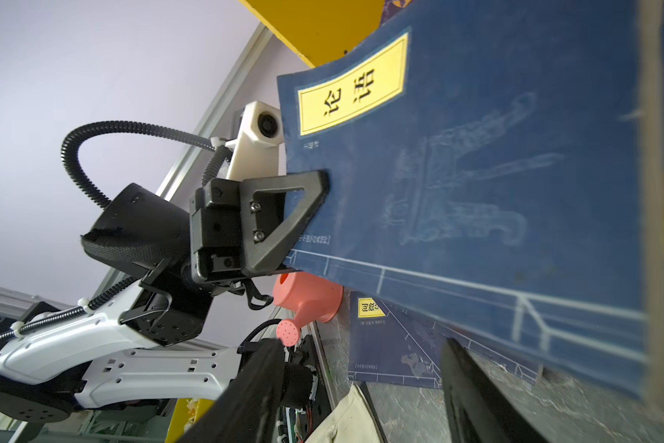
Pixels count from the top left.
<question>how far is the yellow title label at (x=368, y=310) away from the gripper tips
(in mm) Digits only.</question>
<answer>369</answer>
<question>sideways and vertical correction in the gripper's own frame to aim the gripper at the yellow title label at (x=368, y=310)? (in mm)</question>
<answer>right: 18; down: 262</answer>
